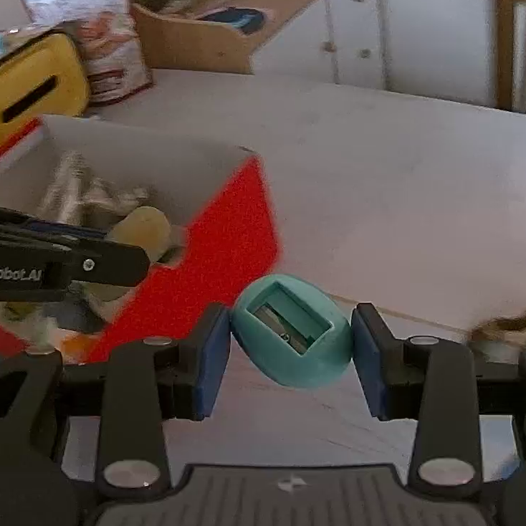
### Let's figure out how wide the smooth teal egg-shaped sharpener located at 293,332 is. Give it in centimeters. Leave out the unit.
3.3

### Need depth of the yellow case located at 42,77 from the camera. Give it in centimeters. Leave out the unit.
62.8

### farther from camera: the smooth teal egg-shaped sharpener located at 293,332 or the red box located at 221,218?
red box

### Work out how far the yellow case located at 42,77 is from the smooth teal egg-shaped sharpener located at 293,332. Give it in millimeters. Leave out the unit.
613

